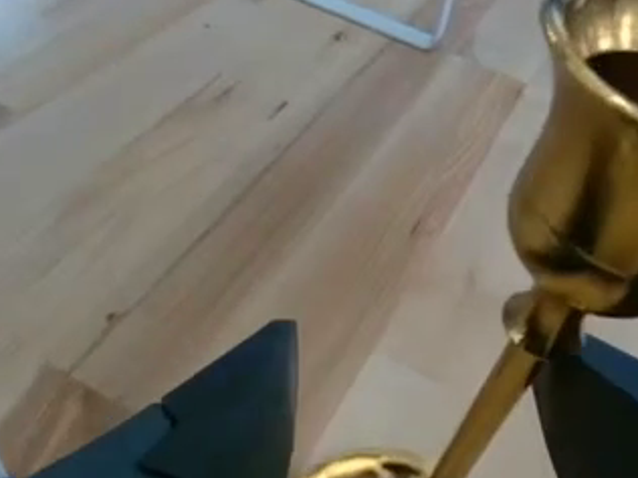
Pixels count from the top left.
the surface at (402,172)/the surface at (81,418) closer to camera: The surface at (81,418).
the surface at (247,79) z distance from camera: 12.7 inches.
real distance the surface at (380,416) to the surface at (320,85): 7.1 inches.
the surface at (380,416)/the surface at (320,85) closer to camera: The surface at (380,416).
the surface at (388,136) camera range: 12.0 inches.
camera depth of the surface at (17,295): 8.7 inches.
